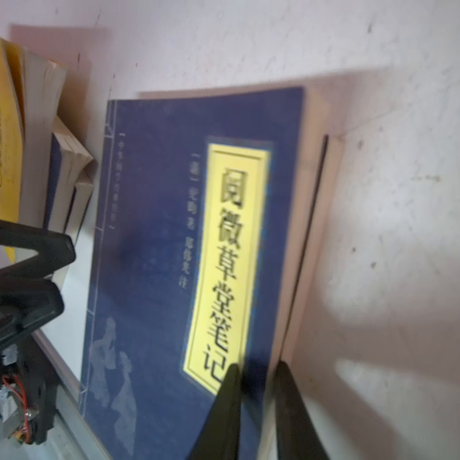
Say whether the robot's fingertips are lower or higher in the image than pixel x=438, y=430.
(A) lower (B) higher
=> (B)
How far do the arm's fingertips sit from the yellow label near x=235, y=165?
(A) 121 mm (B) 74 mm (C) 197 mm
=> (B)
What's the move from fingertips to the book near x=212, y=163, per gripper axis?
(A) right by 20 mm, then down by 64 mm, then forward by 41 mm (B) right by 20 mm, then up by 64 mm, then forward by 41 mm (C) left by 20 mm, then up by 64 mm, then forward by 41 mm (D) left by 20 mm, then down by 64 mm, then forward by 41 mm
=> (C)
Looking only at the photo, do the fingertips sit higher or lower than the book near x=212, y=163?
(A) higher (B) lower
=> (B)
